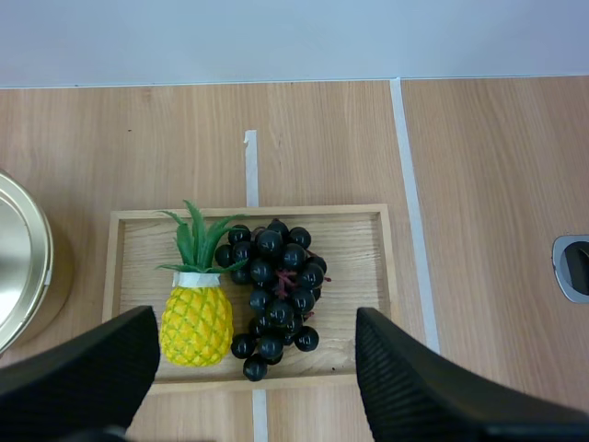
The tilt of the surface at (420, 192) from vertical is 90 deg.
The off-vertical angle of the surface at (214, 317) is 56 deg.
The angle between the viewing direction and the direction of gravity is 14 deg.
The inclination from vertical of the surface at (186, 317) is 84 deg.
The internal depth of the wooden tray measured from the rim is 1.5 cm.
